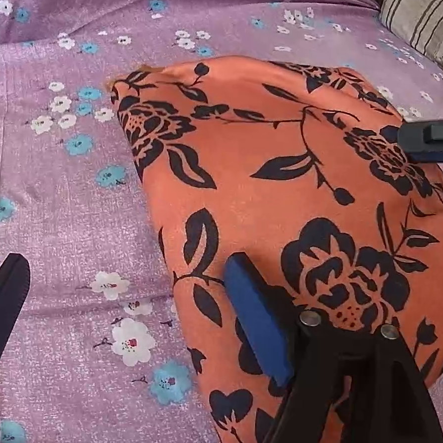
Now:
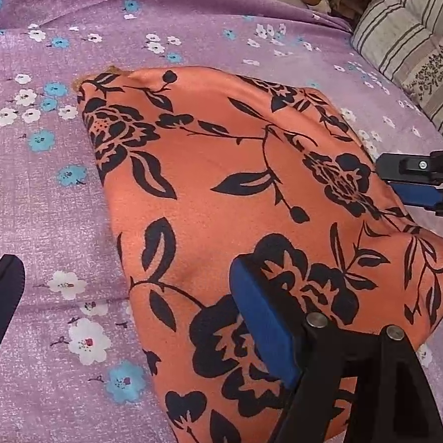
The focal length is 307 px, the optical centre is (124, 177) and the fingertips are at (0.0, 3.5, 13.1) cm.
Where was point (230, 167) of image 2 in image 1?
[269, 153]
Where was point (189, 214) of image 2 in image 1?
[230, 203]
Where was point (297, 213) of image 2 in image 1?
[341, 195]
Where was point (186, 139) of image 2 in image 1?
[223, 128]
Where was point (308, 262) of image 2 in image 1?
[356, 246]
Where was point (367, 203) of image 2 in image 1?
[416, 177]
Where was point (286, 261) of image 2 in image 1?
[333, 246]
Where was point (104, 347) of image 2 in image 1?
[149, 347]
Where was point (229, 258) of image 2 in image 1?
[274, 246]
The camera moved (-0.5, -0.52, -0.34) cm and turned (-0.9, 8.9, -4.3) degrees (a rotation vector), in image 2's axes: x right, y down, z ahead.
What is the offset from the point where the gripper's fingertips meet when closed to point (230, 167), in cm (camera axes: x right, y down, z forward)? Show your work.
Match in image 1: (269, 153)
Lens distortion: too large to triangulate
Depth by eye ≈ 15.0 cm
Right of the camera ≈ 5.4 cm
Down from the camera ≈ -0.5 cm
Offset = (right, down, depth) - fingertips = (5.4, -0.5, 15.0) - (0.0, 3.5, 13.1) = (5.4, -4.0, 1.9) cm
Between the fingers? no
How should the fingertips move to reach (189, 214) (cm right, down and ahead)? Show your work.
Match in image 1: (230, 203)
Lens distortion: too large to triangulate
Depth by eye ≈ 13.5 cm
Right of the camera = (x - centre x) · depth / focal length = (189 - 124) · 13.5 / 307 = 2.9 cm
Down from the camera = (y - centre y) · depth / focal length = (214 - 177) · 13.5 / 307 = 1.6 cm
Offset = (right, down, depth) - fingertips = (2.9, 1.6, 13.5) - (0.0, 3.5, 13.1) = (2.9, -1.9, 0.4) cm
Between the fingers? maybe
